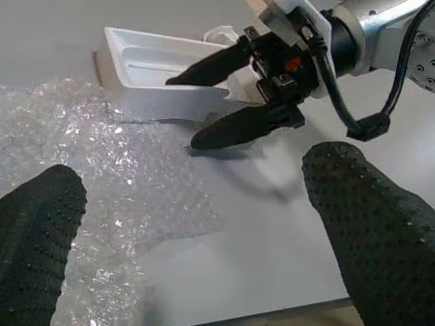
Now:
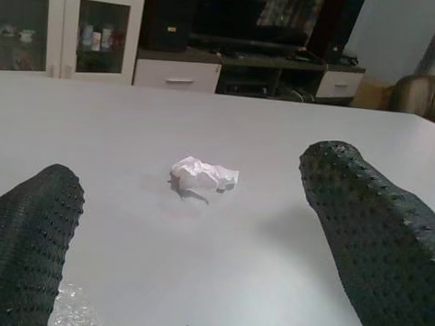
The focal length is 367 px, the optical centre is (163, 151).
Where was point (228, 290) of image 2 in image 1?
[262, 153]
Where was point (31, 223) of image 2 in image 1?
on the gripper
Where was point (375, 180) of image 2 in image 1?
on the gripper
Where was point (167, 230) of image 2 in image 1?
hidden
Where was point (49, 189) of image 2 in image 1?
on the gripper
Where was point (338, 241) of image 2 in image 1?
on the gripper
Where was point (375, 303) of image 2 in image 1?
on the gripper
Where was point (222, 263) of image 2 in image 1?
hidden
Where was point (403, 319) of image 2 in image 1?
on the gripper
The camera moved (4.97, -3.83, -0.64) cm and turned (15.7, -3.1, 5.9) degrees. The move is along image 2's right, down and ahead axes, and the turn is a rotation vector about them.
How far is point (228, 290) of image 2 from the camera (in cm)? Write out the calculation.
In image 1: (262, 153)
Lens distortion: small
Corrected for the turn = (262, 153) rotated by (-15.7, 3.1, -5.9) degrees = (293, 245)
Disparity in x = 293 − 228 = 65 px
Pixels from centre = 293 − 163 = 130 px
Depth = (focal length × move right − pixels from centre × move ahead) ÷ disparity = (367 × 4.97 − 130 × (-0.64)) ÷ 65 = (1823.99 − (-83.2)) ÷ 65 = 1907.19 ÷ 65 = 29.3 cm
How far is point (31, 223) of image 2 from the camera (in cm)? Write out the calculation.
In image 1: it moves with the camera, so can't triangulate
Depth by eye ≈ 7.0 cm
